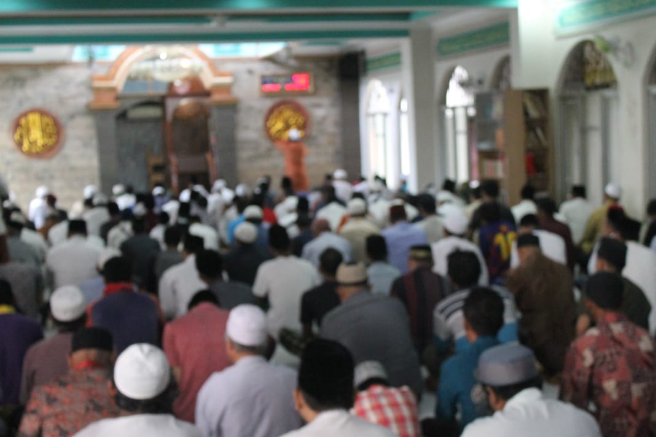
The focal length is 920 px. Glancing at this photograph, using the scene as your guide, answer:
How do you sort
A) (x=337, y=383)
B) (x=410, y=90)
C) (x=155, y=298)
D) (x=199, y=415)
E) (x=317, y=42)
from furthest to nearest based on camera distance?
(x=317, y=42), (x=410, y=90), (x=155, y=298), (x=199, y=415), (x=337, y=383)

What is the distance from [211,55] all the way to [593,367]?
1533 cm

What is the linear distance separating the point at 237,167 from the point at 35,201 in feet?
16.9

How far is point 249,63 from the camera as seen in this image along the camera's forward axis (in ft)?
60.2

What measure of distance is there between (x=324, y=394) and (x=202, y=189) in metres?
12.0

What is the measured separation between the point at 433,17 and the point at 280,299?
7.99 meters

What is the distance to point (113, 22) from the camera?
12148 millimetres

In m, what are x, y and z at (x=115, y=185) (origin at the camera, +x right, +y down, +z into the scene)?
(-4.18, -0.65, 18.02)

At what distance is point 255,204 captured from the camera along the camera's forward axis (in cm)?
996

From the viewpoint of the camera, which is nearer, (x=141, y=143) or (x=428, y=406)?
(x=428, y=406)

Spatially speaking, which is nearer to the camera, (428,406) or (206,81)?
(428,406)

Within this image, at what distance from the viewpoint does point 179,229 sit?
7.52 m

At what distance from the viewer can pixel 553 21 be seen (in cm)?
1070

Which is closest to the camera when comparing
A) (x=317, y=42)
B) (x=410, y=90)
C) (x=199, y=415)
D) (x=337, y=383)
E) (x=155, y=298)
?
(x=337, y=383)

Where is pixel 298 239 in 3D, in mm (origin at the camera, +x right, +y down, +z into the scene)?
(-271, 193, 8344)

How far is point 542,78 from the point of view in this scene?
10.9 meters

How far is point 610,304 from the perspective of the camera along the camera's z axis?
3.74 m

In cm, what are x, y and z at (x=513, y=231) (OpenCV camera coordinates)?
(147, 10, 726)

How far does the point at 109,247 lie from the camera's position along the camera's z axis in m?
8.68

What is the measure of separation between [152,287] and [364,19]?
280 inches

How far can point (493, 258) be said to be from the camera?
7.14 m

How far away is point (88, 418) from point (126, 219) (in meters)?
7.38
